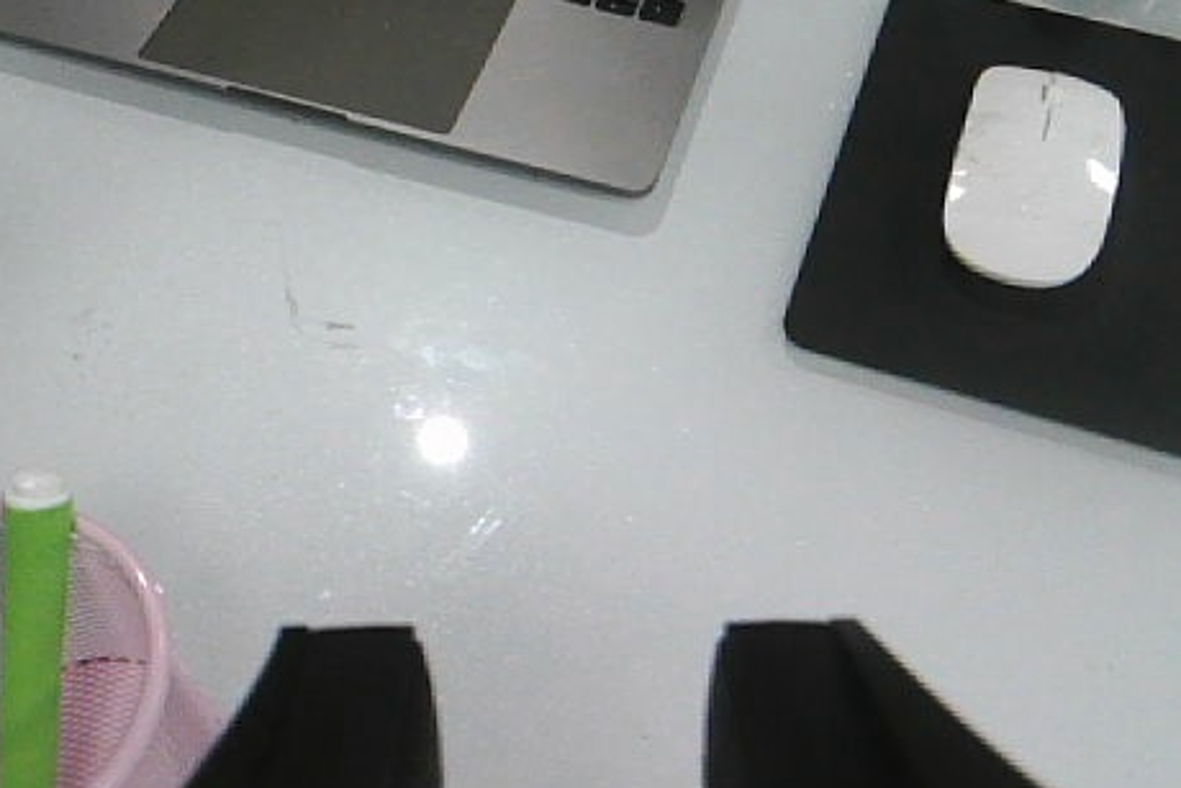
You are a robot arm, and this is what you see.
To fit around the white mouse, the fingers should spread 2 inches.
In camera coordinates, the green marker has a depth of 11 inches.
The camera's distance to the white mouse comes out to 19 inches.
